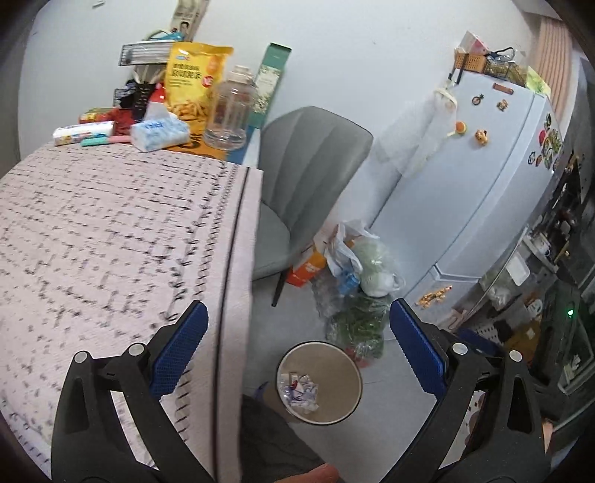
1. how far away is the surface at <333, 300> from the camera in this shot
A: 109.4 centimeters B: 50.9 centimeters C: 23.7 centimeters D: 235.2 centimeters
A
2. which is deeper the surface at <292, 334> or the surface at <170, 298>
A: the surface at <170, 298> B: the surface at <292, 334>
B
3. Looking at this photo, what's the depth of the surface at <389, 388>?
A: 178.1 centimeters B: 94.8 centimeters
B
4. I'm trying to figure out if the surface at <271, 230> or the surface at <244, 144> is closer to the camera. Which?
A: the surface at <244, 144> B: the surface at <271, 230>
A
